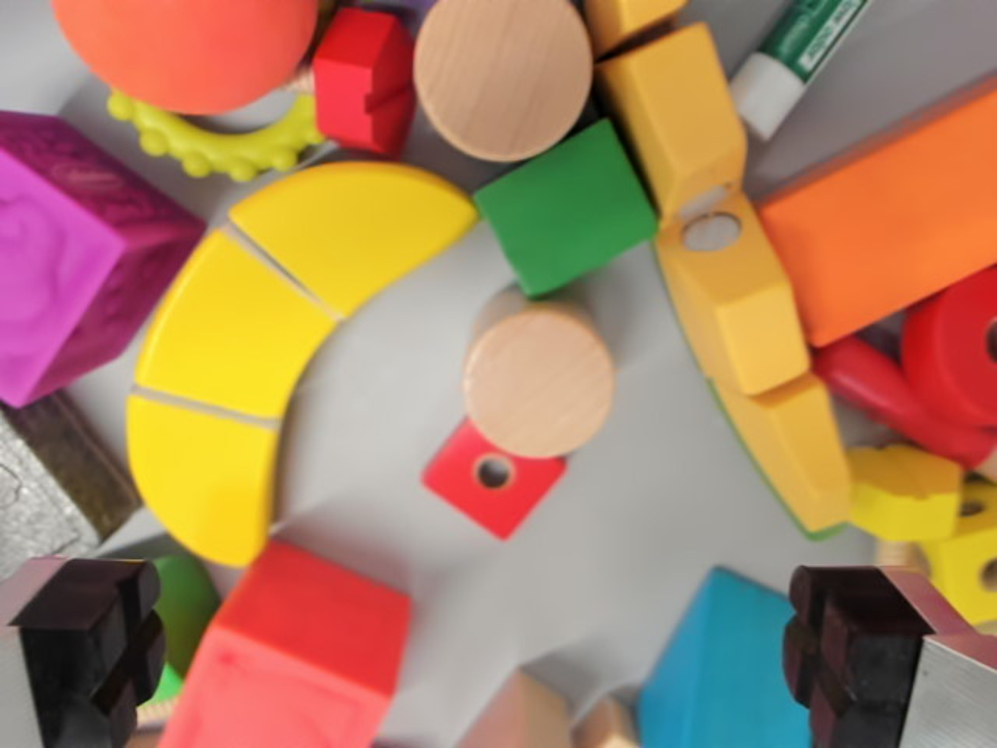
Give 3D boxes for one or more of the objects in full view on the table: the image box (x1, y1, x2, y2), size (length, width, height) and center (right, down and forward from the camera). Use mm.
- yellow curved block: [597, 23, 748, 224], [42, 24, 48], [45, -66, 211] mm
- yellow curved block: [656, 193, 809, 394], [48, 27, 45], [63, -23, 224] mm
- yellow curved block: [715, 374, 851, 533], [44, 23, 45], [85, 19, 235] mm
- yellow curved block: [231, 162, 477, 316], [52, 39, 34], [-37, -45, 225] mm
- yellow curved block: [136, 231, 335, 419], [48, 40, 34], [-73, -13, 235] mm
- yellow curved block: [128, 394, 279, 566], [51, 40, 31], [-89, 31, 249] mm

